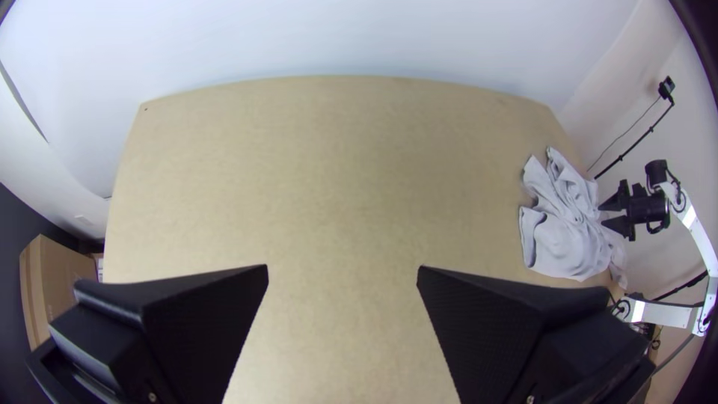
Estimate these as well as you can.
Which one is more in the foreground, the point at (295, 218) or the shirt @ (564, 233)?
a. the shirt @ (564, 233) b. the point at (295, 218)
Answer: b
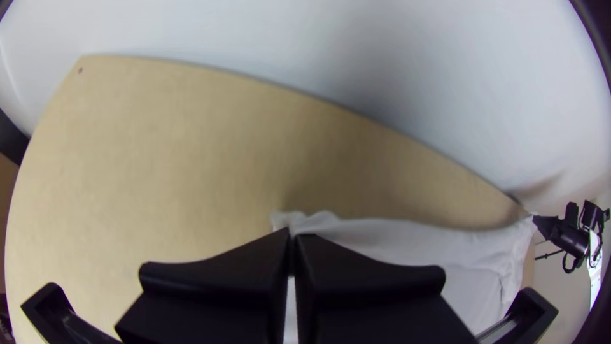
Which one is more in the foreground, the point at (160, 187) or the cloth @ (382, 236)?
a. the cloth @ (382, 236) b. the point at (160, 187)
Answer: b
